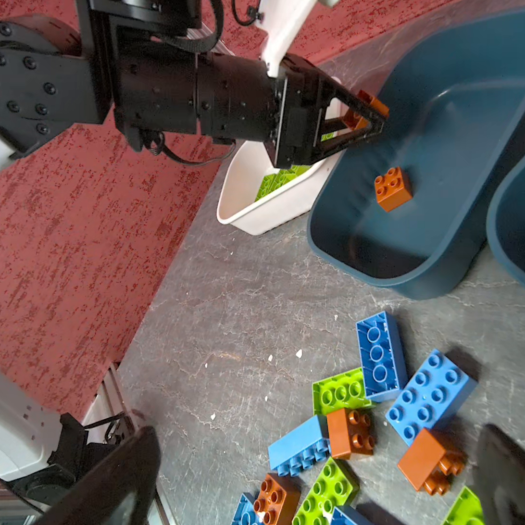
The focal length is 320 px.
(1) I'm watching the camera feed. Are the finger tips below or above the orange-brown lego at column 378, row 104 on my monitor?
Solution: In the 2D image, the finger tips are below the orange-brown lego at column 378, row 104.
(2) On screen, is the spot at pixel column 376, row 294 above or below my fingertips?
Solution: The spot at pixel column 376, row 294 appears above the fingertips in the picture.
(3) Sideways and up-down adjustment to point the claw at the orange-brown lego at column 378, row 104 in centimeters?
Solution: Approximately 6.2 cm right and 7.6 cm up.
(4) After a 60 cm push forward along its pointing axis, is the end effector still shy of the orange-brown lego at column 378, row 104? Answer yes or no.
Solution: No.
